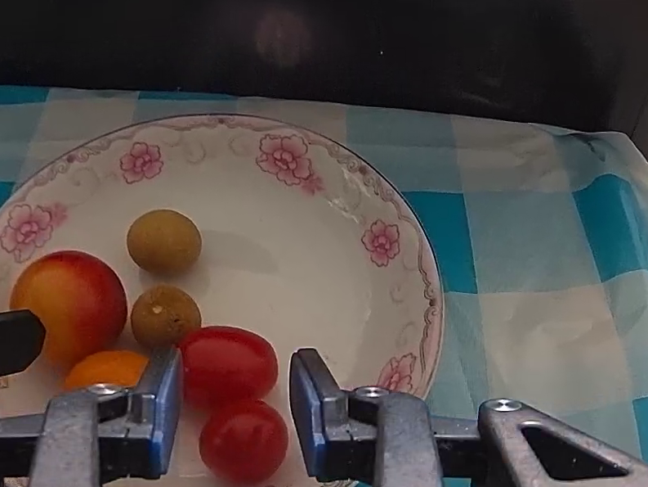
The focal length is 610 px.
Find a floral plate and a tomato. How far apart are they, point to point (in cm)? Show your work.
Floral plate: at (315, 255), depth ~ 23.6 cm
Tomato: at (243, 439), depth ~ 17.1 cm
Gap across the image ~ 5.8 cm
Depth gap = 23.6 - 17.1 = 6.5 cm
Straight-line distance = sqrt(gap across the image**2 + depth gap**2) = sqrt(5.8**2 + 6.5**2) = 8.7 cm
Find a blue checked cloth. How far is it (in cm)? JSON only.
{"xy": [560, 244], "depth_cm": 23.3}
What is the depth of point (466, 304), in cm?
22.3
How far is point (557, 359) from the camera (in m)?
0.20
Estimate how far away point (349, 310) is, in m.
0.22
